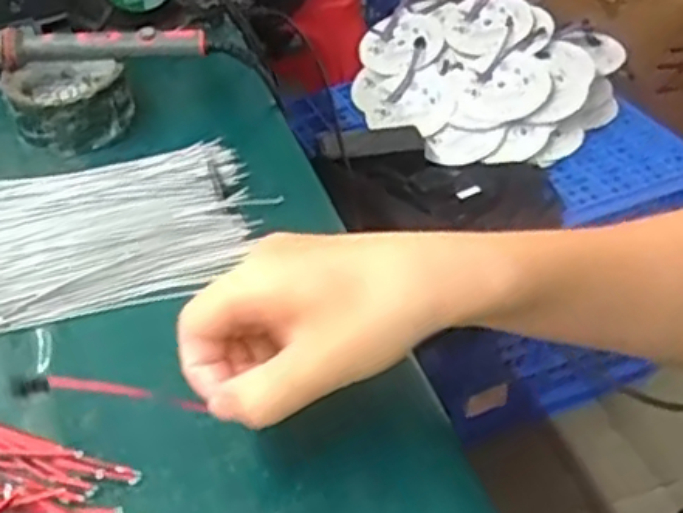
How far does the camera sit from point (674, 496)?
1.21m

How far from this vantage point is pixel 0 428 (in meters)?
0.38

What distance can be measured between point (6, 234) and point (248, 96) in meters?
0.20

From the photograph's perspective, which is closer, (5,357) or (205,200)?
(5,357)

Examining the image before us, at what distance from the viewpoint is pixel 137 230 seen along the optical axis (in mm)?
475

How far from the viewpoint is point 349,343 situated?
1.082ft

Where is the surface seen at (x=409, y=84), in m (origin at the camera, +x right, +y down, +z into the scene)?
(0.090, -0.233, 1.166)

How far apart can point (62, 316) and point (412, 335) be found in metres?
0.20

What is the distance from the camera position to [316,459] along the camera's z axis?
37.7cm

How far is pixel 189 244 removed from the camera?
0.47 metres

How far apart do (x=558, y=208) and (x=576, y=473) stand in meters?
0.39

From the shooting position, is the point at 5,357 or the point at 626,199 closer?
the point at 5,357

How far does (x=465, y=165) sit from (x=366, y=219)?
0.21 m

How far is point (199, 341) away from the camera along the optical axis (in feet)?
1.16

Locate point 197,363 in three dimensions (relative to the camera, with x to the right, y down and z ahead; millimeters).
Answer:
(-59, 44, 352)

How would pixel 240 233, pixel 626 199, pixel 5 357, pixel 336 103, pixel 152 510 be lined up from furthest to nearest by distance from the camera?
pixel 336 103 > pixel 626 199 > pixel 240 233 > pixel 5 357 > pixel 152 510

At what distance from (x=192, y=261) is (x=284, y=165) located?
0.10 meters

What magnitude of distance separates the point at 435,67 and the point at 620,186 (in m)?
0.28

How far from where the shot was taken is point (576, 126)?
1.13 metres

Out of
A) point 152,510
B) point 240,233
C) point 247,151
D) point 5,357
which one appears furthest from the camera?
point 247,151

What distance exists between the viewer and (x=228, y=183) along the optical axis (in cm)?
51.2

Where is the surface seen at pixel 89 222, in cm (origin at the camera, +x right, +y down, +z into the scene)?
(-14.4, -1.9, 47.7)

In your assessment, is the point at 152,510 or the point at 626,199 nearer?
the point at 152,510
